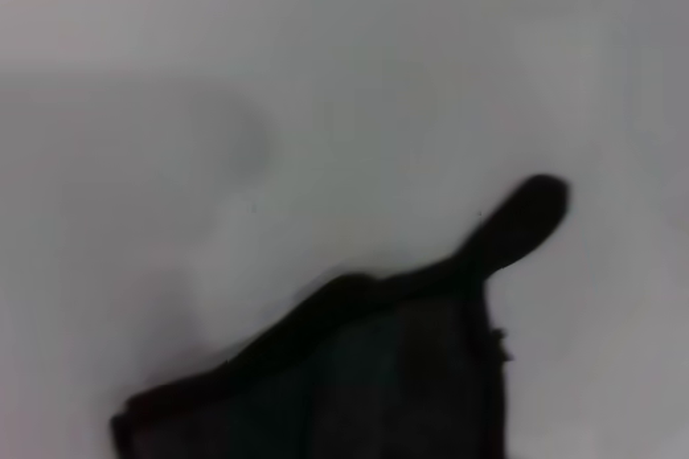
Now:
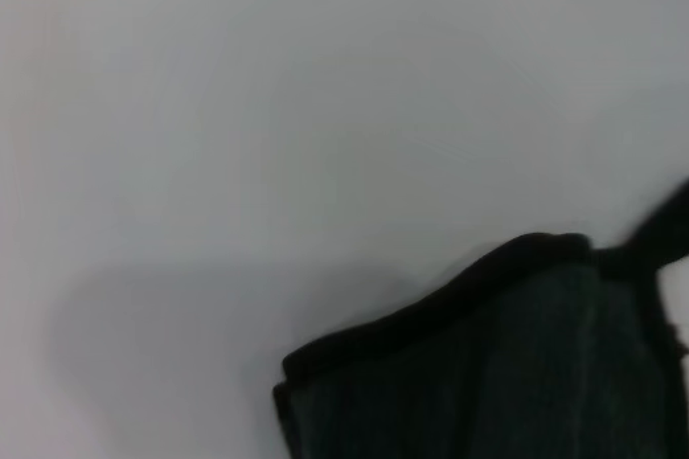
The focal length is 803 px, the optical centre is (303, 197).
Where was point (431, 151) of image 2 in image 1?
out of view
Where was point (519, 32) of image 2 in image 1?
out of view
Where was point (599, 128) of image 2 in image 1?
out of view
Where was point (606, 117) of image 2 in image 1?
out of view
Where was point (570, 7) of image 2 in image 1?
out of view
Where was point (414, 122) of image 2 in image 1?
out of view
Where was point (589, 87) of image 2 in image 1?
out of view
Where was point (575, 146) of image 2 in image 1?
out of view
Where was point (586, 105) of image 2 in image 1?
out of view
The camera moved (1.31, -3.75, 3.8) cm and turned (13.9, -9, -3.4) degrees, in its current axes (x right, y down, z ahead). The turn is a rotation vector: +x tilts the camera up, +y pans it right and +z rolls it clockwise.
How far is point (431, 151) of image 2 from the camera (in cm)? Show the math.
In image 1: out of view, so can't triangulate
Depth by eye ~ 25.5 cm
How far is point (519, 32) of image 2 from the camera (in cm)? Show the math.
In image 1: out of view, so can't triangulate
Depth by eye ~ 27.5 cm
